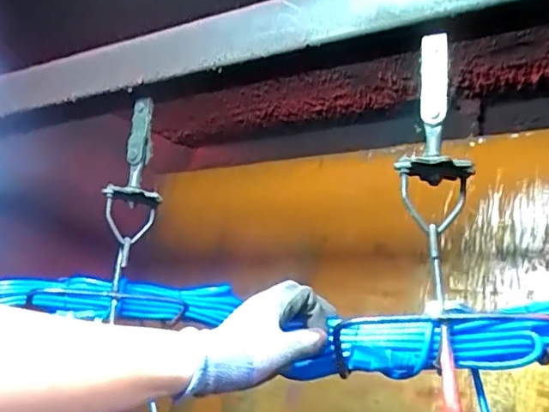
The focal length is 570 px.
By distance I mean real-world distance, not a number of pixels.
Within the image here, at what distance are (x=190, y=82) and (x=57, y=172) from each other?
83.1 cm

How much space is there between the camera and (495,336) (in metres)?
0.542

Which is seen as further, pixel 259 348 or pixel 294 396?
pixel 294 396

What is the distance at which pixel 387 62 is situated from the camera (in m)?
1.201

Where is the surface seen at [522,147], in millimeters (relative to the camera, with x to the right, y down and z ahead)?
(530, -125, 1206)

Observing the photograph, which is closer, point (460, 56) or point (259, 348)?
point (259, 348)

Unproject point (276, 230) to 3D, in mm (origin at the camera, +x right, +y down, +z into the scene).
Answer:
(6, 68, 1606)

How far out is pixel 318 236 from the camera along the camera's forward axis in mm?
1505

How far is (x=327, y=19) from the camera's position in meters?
0.625

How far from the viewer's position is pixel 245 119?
1.661 m

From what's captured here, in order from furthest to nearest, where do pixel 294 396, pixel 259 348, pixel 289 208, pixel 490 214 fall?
1. pixel 289 208
2. pixel 294 396
3. pixel 490 214
4. pixel 259 348

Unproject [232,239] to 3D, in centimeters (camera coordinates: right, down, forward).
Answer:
(-12.5, 10.2, 172.7)

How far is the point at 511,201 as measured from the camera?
1.229 m

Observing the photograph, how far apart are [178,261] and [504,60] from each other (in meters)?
1.125

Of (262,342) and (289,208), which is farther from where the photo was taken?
(289,208)

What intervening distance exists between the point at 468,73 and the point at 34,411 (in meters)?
1.095

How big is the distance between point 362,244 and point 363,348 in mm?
895

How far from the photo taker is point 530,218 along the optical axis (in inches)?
47.76

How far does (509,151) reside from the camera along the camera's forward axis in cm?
123.8

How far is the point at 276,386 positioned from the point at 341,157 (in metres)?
0.592

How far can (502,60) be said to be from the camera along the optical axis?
1.158 metres

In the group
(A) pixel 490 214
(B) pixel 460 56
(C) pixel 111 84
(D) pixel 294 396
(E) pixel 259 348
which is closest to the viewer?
(E) pixel 259 348

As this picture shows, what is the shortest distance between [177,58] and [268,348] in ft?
1.261
